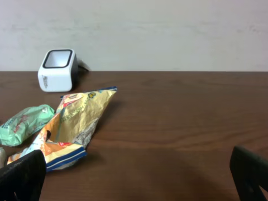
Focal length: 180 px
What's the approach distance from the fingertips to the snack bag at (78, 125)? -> Roughly 0.197 meters
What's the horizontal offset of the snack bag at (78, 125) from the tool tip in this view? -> 0.100 meters left
